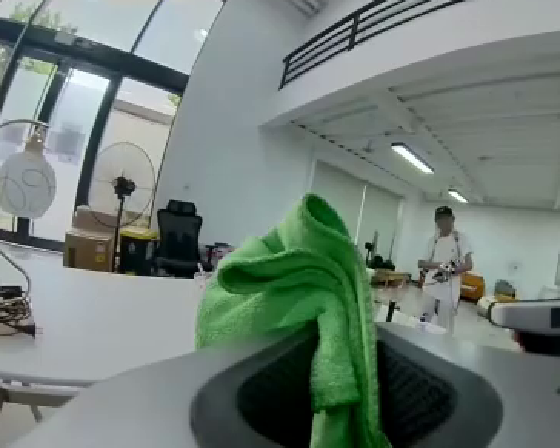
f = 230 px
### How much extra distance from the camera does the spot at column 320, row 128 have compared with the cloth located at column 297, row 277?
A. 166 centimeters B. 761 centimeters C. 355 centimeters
C

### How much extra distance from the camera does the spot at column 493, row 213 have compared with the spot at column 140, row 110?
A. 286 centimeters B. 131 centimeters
B

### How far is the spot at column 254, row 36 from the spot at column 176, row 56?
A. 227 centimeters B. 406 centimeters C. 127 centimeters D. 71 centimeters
C

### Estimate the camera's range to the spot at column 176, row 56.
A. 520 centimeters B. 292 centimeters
B

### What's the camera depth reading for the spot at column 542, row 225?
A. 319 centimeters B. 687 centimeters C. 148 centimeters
A

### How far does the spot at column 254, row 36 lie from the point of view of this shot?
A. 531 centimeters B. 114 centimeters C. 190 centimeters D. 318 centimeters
D

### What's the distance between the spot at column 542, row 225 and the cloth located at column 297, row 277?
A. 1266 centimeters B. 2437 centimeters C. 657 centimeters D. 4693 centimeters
C

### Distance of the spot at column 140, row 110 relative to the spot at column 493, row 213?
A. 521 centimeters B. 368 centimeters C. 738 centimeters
C

